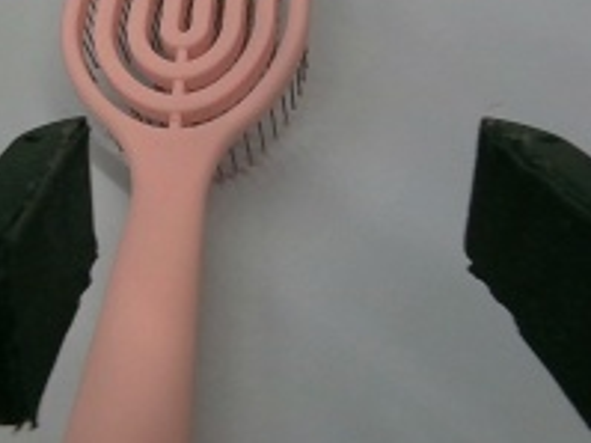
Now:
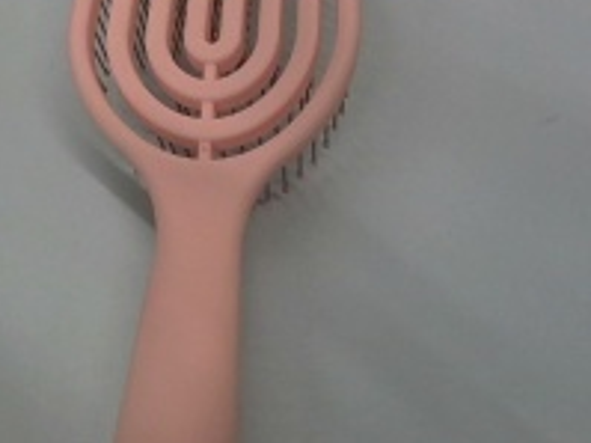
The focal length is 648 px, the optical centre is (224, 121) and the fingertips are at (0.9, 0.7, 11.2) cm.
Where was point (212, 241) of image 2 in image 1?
[178, 193]
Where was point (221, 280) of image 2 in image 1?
[184, 225]
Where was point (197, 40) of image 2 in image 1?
[171, 29]
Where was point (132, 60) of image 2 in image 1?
[115, 48]
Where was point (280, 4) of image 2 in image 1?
out of view
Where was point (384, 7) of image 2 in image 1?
[344, 11]
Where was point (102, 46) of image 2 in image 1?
[90, 37]
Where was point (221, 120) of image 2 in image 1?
[189, 95]
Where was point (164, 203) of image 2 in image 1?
[140, 166]
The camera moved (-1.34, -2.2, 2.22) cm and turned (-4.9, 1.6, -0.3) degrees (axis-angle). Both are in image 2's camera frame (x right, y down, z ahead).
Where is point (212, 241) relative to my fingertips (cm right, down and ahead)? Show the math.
In image 1: (178, 193)
Lens distortion: small
Without the rotation = (178, 193) rotated by (4.9, -1.6, 0.3) degrees = (160, 137)
Parallax in y = 137 - 241 = -104 px
Pixels from centre = 137 - 121 = 16 px
Depth = (focal length · move down - pixels from centre · move ahead) / parallax = (648 · (-2.2) - 16 · 2.22) / (-104) = (-1425.6 - 35.52) / (-104) = -1461.12 / (-104) = 14.0 cm
Right of the camera = (x - centre x) · depth / focal length = (212 - 224) · 14.0 / 648 = -0.3 cm
Down from the camera = (y - centre y) · depth / focal length = (241 - 121) · 14.0 / 648 = 2.6 cm
From the fingertips = (right, down, depth) - fingertips = (-0.3, 2.6, 14.0) - (0.9, 0.7, 11.2) = (-1.2, 1.9, 2.8) cm
Would the fingertips close on that exact spot? no
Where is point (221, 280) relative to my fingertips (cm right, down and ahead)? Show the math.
In image 1: (184, 225)
Lens distortion: small
Without the rotation = (184, 225) rotated by (4.9, -1.6, 0.3) degrees = (166, 169)
Parallax in y = 169 - 280 = -111 px
Pixels from centre = 169 - 121 = 48 px
Depth = (focal length · move down - pixels from centre · move ahead) / parallax = (648 · (-2.2) - 48 · 2.22) / (-111) = (-1425.6 - 106.56) / (-111) = -1532.16 / (-111) = 13.8 cm
Right of the camera = (x - centre x) · depth / focal length = (221 - 224) · 13.8 / 648 = -0.1 cm
Down from the camera = (y - centre y) · depth / focal length = (280 - 121) · 13.8 / 648 = 3.4 cm
From the fingertips = (right, down, depth) - fingertips = (-0.1, 3.4, 13.8) - (0.9, 0.7, 11.2) = (-1.0, 2.7, 2.6) cm
Would the fingertips close on that exact spot? no
